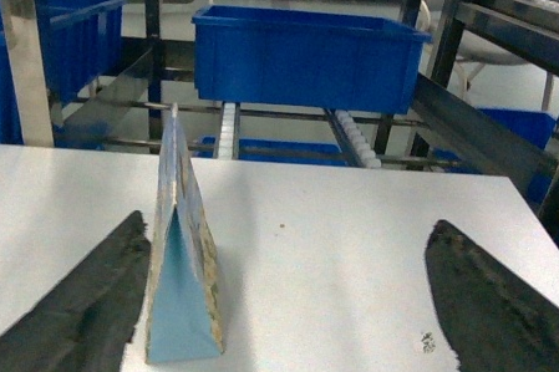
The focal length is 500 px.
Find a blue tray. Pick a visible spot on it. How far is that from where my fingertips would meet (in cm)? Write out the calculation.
Where the fingertips would meet: at (288, 230), depth ≈ 10.1 cm
Blue tray: at (259, 55), depth ≈ 98.2 cm
Ahead = object depth − fingertip depth = 98.2 − 10.1 = 88.1 cm
Right of the fingertips ≈ 2.1 cm
Down from the fingertips ≈ -14.4 cm
Distance = √(ahead² + right² + down²) = √(88.1² + 2.1² + (-14.4)²) = 89.3 cm
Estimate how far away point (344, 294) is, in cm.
43.8
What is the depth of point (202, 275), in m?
0.356
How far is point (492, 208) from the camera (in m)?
0.564
